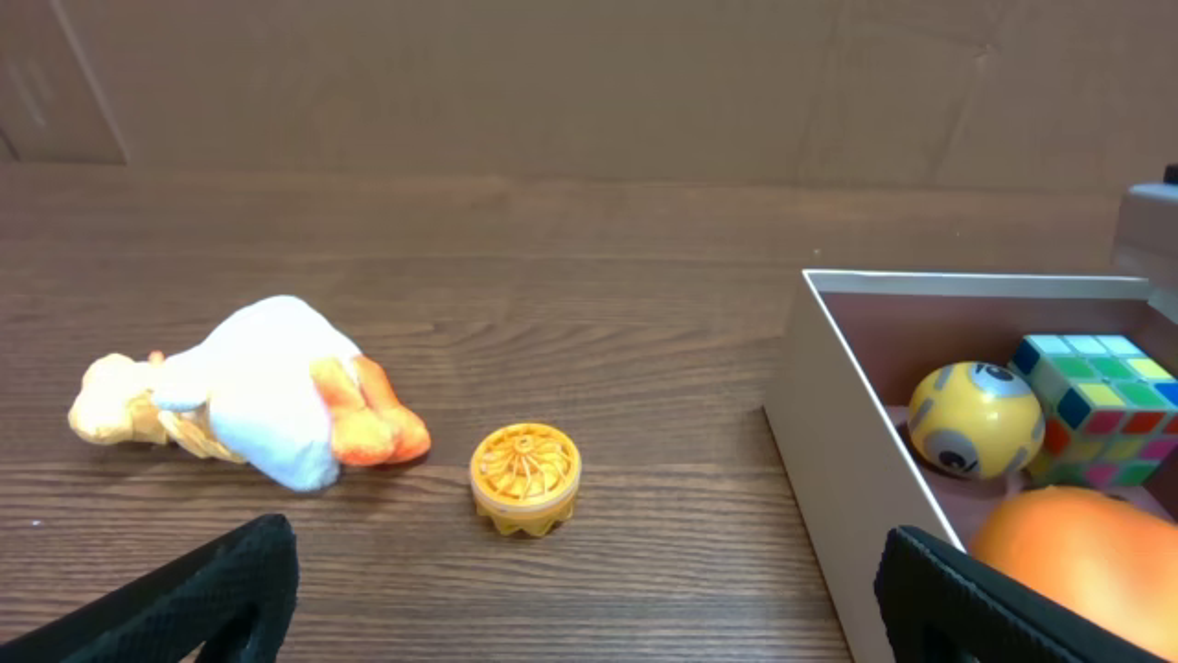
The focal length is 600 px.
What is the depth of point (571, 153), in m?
0.589
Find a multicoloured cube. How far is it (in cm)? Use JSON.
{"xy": [1107, 389], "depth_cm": 28.4}
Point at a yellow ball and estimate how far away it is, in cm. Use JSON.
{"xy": [976, 413], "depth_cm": 27.7}
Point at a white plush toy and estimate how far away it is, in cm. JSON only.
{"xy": [271, 398], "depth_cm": 25.4}
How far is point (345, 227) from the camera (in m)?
0.503
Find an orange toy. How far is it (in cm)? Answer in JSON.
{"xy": [1074, 542], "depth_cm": 17.8}
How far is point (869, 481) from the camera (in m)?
0.223
